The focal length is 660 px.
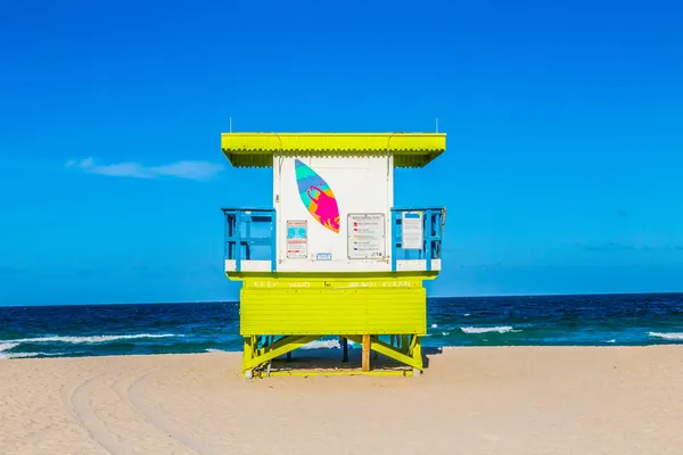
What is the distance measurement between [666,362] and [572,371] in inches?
143

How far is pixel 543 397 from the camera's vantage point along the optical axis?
13133 mm

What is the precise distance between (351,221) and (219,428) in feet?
19.1

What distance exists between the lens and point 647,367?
57.9ft

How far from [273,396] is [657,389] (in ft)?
26.8

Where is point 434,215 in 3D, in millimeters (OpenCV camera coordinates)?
(2095, -270, 14812)

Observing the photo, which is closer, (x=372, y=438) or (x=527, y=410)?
(x=372, y=438)

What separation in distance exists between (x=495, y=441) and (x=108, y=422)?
6397mm

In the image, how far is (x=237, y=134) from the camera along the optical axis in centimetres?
1450

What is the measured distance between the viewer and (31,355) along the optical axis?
3378 centimetres

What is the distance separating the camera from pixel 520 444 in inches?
366

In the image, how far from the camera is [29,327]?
6272 centimetres

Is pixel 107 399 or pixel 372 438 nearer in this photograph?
pixel 372 438

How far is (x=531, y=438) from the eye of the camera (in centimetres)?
966

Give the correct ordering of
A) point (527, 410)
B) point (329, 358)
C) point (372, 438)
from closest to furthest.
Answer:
1. point (372, 438)
2. point (527, 410)
3. point (329, 358)

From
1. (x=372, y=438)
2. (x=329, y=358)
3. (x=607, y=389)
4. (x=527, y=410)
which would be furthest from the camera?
(x=329, y=358)

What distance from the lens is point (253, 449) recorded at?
916 cm

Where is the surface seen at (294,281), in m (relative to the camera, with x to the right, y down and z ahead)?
(-1.06, 1.21, 14.66)

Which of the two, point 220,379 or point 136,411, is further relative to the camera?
point 220,379

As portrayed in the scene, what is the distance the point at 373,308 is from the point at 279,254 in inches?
96.0

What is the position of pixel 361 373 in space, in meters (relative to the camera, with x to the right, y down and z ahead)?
(0.47, 3.44, 15.43)

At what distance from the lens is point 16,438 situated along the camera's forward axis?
998cm

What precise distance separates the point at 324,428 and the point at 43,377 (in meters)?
10.00
